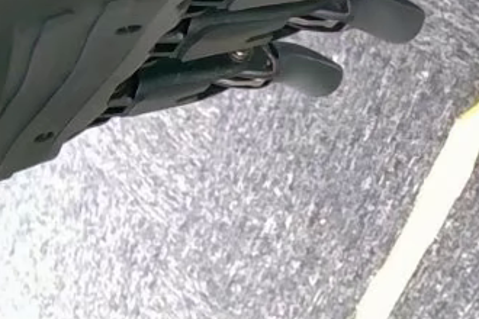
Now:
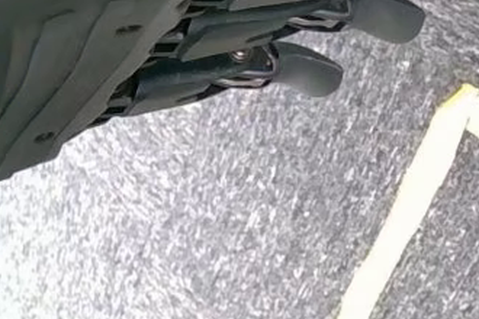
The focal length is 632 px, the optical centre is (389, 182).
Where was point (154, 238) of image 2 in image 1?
[170, 241]
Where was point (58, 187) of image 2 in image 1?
[77, 188]
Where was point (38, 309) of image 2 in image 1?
[55, 307]
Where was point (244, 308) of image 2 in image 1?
[259, 313]
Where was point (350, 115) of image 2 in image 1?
[368, 124]
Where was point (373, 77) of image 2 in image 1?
[392, 86]
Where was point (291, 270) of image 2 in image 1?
[306, 277]
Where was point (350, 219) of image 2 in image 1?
[366, 228]
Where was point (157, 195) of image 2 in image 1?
[174, 198]
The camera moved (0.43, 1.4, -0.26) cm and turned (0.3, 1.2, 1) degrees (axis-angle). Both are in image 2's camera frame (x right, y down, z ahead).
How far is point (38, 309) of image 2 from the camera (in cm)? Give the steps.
Match in image 1: (55, 307)
Lens distortion: small
Corrected for the turn = (55, 307) rotated by (-0.3, -1.2, -1) degrees = (40, 318)
Shift in y = 318 - 309 = 9 px, too small to triangulate
Estimated depth ~ 104.0 cm
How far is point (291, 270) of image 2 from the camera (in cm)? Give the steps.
Match in image 1: (306, 277)
Lens distortion: small
Corrected for the turn = (306, 277) rotated by (-0.3, -1.2, -1) degrees = (294, 282)
Shift in y = 282 - 270 = 12 px
Pixels from centre = 282 - 182 = 100 px
Depth = (focal length * move down - pixels from centre * move ahead) / shift = (632 * 1.4 - 100 * (-0.26)) / 12 = (884.8 - (-26)) / 12 = 910.8 / 12 = 75.9 cm
